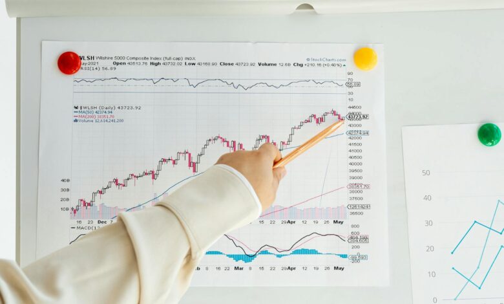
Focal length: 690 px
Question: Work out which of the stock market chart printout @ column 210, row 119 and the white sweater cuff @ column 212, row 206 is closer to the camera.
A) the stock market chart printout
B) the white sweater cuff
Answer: B)

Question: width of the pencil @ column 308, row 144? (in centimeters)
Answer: 0.7 cm

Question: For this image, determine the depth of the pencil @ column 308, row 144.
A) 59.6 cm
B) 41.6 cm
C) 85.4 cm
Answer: A)

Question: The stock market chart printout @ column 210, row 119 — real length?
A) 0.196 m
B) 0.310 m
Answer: B)

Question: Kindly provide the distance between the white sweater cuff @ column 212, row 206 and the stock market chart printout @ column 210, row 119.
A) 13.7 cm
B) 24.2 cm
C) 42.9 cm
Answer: A)

